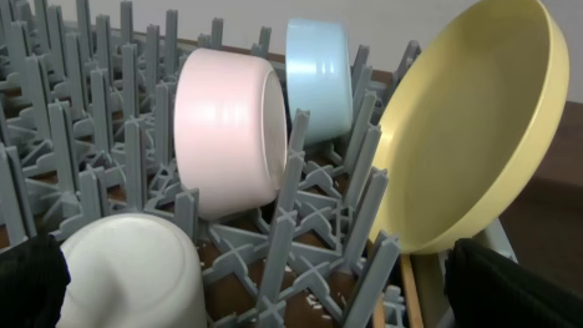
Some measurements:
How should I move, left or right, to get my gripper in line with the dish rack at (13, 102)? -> left
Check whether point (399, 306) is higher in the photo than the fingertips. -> no
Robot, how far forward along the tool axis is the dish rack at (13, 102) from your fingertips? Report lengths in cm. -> 29.0
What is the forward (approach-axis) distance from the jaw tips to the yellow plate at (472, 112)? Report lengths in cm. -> 17.7
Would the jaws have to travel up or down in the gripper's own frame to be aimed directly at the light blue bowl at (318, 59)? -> down
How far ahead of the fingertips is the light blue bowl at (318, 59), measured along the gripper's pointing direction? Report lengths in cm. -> 23.3
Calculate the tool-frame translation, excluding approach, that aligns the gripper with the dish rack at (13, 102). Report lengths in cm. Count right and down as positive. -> -24.0, 9.3
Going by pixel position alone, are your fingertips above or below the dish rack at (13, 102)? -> below
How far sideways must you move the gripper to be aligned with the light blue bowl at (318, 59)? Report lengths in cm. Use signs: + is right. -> 4.9
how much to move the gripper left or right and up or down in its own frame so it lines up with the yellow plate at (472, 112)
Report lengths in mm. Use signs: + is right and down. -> 148, 48
